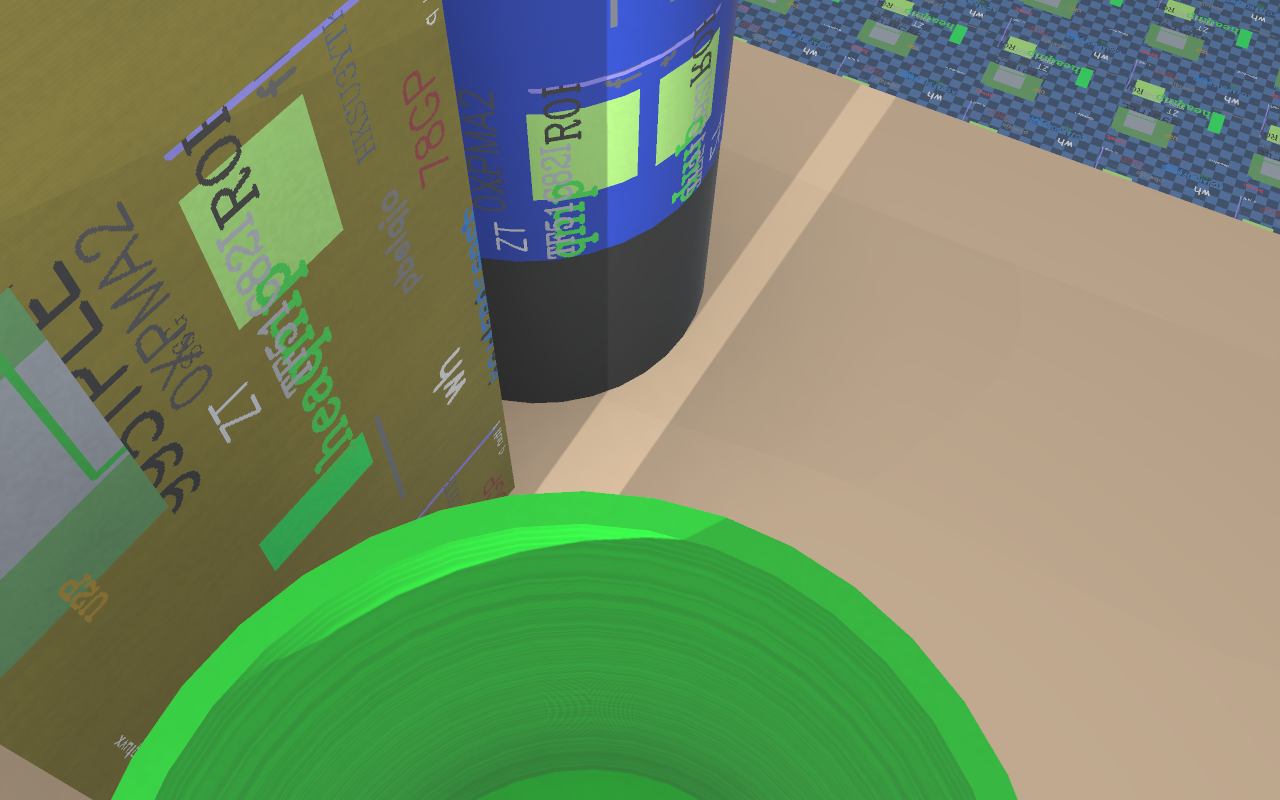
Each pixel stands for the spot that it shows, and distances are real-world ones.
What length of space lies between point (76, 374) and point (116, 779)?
0.194 ft

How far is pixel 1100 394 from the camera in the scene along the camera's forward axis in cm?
20.8

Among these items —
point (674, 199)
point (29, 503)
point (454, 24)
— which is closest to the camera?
point (29, 503)

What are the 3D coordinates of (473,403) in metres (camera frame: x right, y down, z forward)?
(-0.023, 0.000, 0.163)

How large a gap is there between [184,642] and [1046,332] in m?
0.15

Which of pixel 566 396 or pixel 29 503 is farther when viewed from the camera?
pixel 566 396

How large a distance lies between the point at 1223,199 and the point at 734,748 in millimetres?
1525

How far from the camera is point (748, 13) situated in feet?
5.28

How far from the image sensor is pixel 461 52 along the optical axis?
137mm

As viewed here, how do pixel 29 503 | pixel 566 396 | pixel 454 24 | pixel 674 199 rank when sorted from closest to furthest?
pixel 29 503, pixel 454 24, pixel 674 199, pixel 566 396

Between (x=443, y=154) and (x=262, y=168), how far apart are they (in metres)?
0.03

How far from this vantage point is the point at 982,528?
0.19 m

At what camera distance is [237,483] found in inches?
4.77

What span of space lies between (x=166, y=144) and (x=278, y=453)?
0.04 m

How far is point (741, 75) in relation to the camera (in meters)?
0.25

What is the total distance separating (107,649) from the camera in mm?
116

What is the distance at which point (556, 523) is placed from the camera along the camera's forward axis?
3.86 inches

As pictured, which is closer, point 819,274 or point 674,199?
point 674,199

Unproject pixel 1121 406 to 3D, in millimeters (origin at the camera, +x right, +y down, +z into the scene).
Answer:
(84, 1, 207)

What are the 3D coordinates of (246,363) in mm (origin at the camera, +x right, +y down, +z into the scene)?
(-37, -3, 112)

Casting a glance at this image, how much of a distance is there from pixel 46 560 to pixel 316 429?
0.111 feet

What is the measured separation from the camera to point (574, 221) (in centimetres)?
16.4
